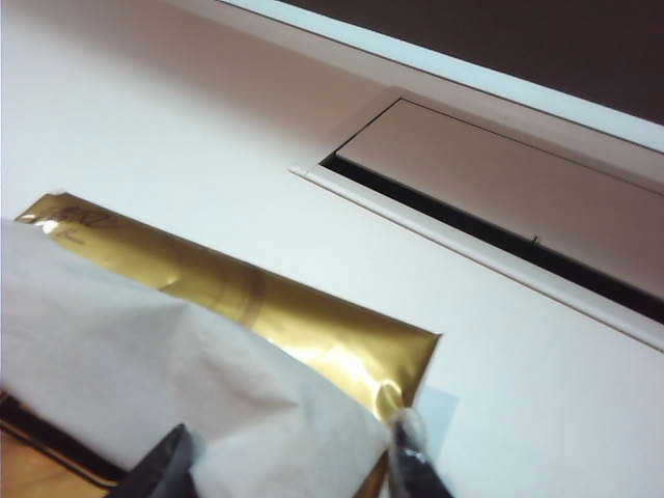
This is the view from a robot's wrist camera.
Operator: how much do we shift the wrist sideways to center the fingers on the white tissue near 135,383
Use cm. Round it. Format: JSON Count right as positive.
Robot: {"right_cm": -5}
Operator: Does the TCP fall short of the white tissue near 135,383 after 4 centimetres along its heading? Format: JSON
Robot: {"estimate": false}
